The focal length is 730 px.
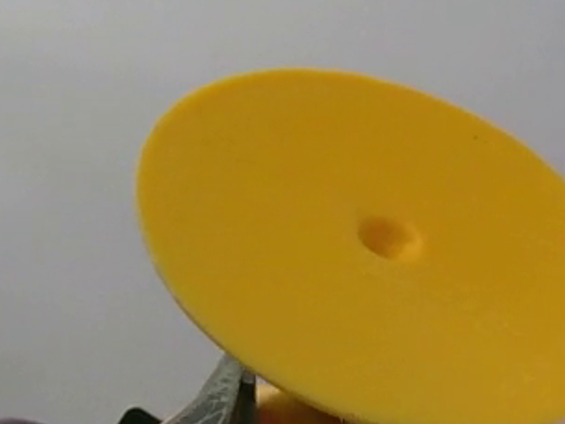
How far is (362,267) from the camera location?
0.343 ft

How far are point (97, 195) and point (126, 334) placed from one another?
145 millimetres

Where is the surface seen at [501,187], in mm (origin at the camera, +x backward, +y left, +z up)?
(-121, -37, 4)

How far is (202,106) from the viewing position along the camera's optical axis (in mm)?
118

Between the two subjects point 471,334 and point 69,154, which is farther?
point 69,154

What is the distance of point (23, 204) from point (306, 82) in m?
0.683

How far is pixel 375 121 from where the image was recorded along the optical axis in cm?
12.6

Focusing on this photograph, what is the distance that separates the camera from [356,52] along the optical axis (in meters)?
0.763

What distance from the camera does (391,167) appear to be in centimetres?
12.0

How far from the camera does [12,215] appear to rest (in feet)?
2.477

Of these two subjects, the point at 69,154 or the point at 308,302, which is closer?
the point at 308,302

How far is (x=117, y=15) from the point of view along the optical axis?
0.778 meters

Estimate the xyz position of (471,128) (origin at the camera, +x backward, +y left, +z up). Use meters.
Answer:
(-0.130, -0.034, 0.015)

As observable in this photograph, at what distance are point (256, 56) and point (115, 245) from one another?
0.242 metres

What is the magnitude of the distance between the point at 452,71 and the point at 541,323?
27.17 inches

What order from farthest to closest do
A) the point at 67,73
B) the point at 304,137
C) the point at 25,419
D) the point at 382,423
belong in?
the point at 67,73 → the point at 25,419 → the point at 304,137 → the point at 382,423

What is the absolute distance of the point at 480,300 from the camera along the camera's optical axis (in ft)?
0.343
